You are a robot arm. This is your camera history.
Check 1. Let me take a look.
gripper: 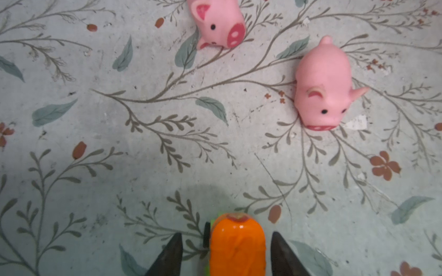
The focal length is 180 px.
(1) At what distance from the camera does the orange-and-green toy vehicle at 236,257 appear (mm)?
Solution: 75
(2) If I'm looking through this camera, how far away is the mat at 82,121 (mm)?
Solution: 123
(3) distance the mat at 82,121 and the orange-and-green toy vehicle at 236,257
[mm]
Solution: 126
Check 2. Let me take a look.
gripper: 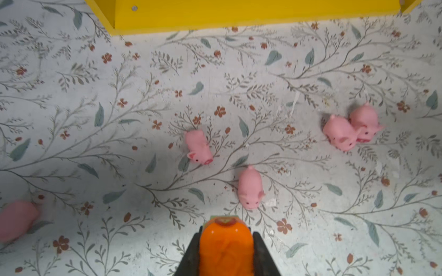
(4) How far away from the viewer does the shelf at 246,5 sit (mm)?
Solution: 299
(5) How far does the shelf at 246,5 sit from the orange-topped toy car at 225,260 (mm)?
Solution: 342
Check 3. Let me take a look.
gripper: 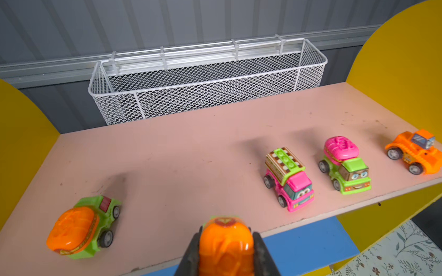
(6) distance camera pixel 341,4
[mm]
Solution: 374
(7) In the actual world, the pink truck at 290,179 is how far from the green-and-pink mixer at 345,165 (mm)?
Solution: 58
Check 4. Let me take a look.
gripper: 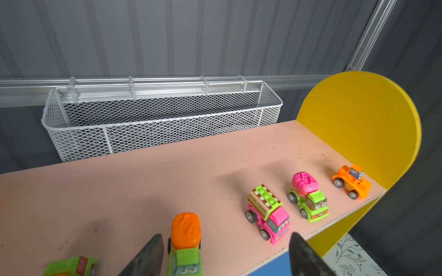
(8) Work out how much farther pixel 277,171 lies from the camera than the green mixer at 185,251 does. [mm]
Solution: 129
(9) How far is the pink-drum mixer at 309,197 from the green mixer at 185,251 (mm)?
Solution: 149
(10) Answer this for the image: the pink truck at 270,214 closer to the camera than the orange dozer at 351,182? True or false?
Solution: True
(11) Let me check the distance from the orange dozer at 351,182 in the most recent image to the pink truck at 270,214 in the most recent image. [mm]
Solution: 148
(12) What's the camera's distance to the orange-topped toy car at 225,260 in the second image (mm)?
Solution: 77
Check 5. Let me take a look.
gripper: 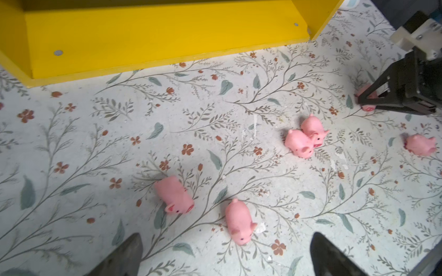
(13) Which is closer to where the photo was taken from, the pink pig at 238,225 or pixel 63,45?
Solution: pink pig at 238,225
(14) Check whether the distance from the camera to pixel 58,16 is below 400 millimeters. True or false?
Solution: True
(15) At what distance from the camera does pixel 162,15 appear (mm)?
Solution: 313
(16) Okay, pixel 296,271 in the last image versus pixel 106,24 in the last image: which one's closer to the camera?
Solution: pixel 296,271 in the last image
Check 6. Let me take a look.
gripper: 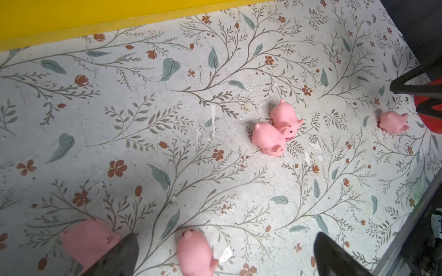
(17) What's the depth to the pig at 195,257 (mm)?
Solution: 154
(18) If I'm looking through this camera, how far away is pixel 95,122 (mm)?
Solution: 181
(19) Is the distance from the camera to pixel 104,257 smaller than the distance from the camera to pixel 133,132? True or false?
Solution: True
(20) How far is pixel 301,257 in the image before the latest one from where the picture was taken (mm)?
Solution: 224
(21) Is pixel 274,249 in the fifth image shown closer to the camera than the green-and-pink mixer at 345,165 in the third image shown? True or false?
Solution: False
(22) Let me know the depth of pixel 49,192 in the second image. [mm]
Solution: 238
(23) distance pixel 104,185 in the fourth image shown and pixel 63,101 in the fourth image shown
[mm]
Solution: 167
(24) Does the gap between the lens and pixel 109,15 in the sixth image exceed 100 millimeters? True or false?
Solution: True
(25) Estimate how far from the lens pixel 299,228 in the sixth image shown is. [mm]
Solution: 218
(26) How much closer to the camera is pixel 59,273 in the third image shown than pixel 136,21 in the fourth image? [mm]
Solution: 157
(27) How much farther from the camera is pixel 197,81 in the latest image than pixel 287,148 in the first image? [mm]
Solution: 111
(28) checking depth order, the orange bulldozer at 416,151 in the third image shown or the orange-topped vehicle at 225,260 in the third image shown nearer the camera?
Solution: orange-topped vehicle
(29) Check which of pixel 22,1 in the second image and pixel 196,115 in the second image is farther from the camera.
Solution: pixel 22,1 in the second image
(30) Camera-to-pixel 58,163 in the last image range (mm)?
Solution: 164
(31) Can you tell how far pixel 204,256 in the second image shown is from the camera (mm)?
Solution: 78
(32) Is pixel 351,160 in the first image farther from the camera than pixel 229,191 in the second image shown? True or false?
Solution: False
